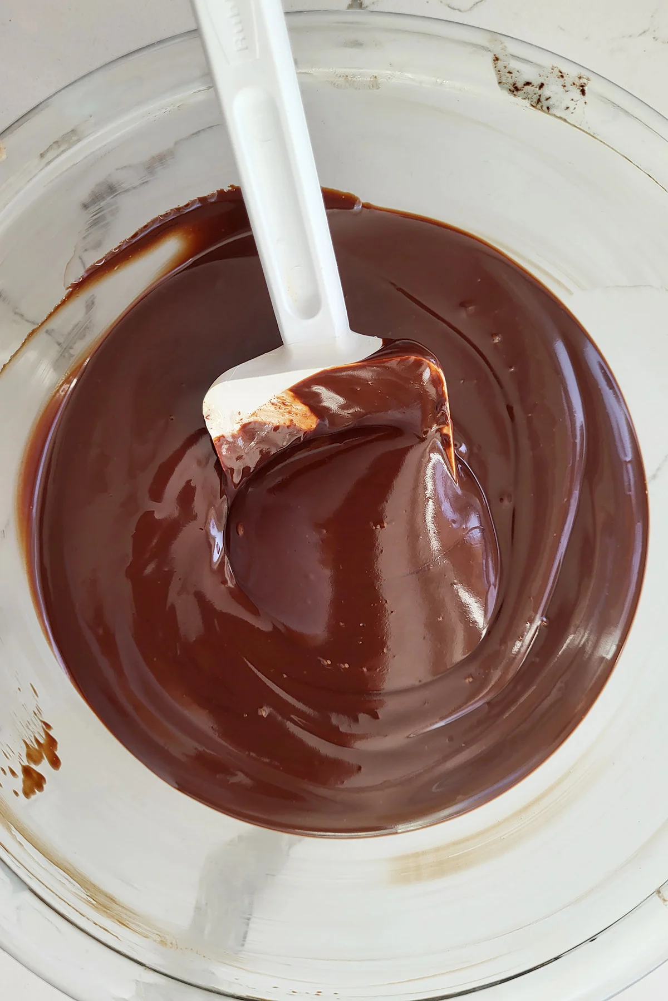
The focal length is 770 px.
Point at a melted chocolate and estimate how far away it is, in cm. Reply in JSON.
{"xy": [343, 536], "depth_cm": 18.2}
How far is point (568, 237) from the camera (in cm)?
18.9
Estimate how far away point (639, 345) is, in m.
0.190
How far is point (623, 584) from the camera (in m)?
0.193
